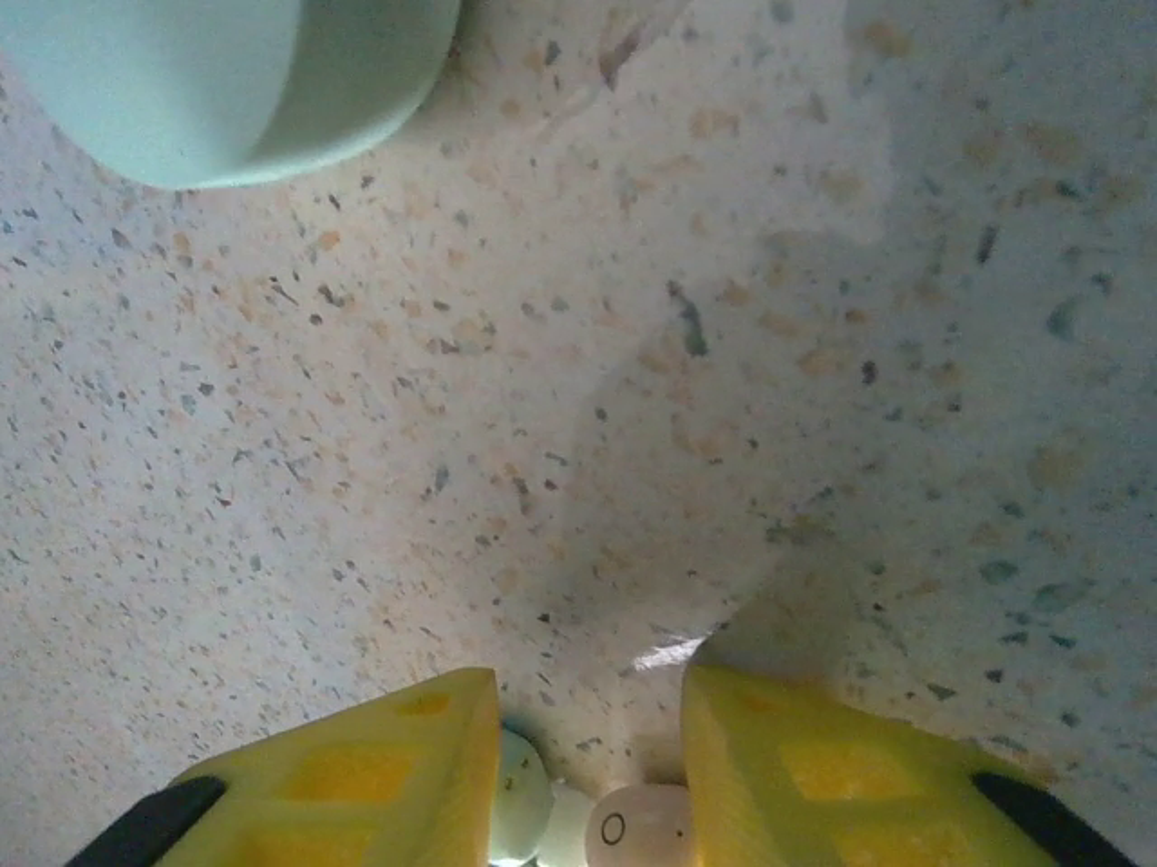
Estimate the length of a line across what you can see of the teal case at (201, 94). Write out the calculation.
Physical span ≈ 3.2 cm
Edge pixels: (35, 94), (427, 94)
Span in pixels = 427 - 35 = 392 px
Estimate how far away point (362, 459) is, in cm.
10.1
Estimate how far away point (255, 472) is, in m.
0.11
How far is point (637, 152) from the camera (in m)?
0.06
